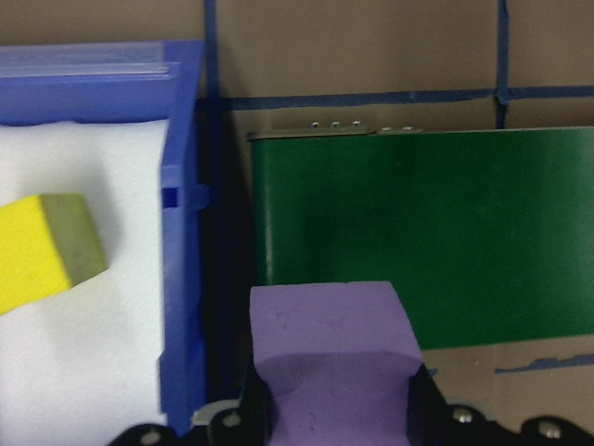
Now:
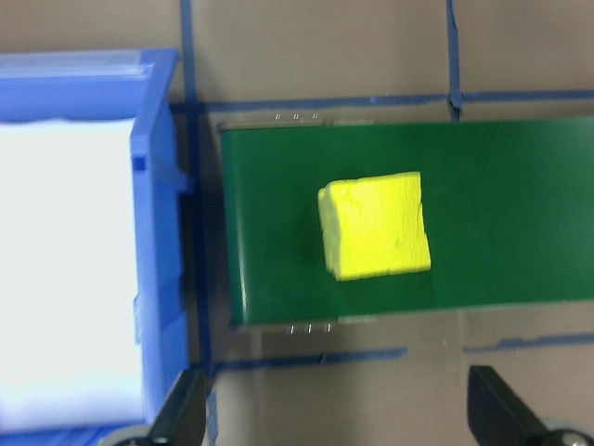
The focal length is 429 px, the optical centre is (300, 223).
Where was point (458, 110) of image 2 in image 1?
[503, 107]
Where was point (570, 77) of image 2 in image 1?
out of view
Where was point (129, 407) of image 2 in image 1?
out of view
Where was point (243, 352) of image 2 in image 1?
hidden
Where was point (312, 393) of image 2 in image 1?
out of view
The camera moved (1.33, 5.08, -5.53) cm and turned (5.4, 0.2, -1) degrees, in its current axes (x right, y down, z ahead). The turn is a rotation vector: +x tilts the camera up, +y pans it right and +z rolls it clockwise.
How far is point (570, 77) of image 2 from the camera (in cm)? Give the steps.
In image 1: out of view, so can't triangulate
Depth by eye ≈ 40.1 cm
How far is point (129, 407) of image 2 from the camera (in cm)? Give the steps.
In image 1: out of view, so can't triangulate
Depth by eye ≈ 35.1 cm
